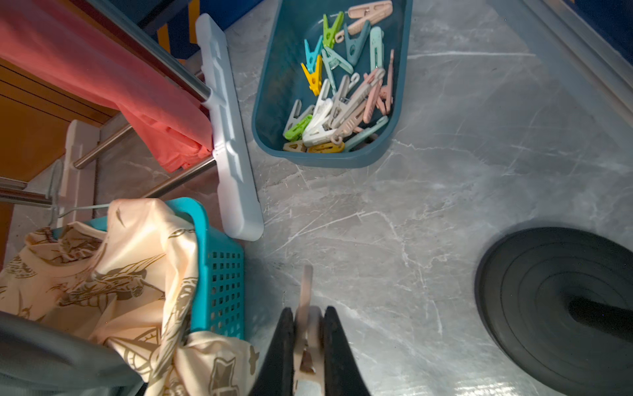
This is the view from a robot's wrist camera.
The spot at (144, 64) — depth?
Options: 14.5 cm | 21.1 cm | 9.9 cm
21.1 cm
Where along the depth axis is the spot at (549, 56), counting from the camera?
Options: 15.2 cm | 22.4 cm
22.4 cm
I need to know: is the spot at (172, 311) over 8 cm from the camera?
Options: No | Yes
Yes
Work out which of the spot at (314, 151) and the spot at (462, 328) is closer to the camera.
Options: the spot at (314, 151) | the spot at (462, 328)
the spot at (462, 328)
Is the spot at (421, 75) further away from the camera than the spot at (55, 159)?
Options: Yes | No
No
